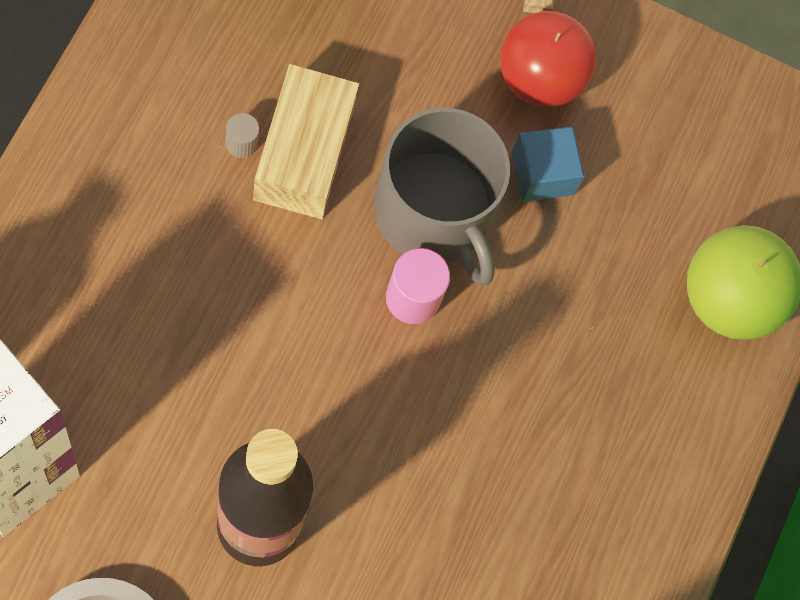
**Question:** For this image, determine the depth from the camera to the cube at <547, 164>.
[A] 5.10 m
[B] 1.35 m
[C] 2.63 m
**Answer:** B

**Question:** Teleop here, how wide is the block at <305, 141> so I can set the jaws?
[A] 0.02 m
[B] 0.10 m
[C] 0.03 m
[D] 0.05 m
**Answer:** D

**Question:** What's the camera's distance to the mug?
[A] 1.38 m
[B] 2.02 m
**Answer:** A

